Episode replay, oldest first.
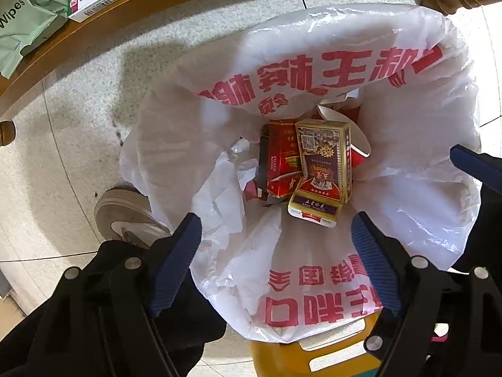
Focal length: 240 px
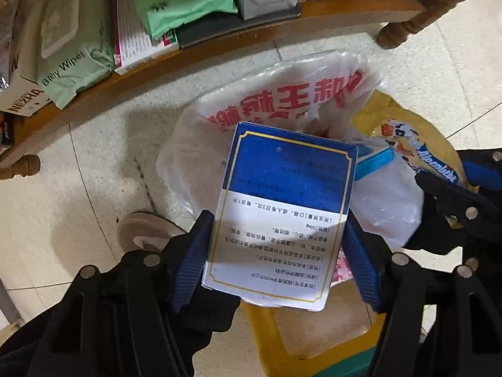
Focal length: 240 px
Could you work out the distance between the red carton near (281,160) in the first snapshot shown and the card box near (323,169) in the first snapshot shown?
Looks like 1.9 inches.

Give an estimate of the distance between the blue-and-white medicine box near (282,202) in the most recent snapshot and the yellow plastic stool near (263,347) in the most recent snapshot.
approx 13.7 inches

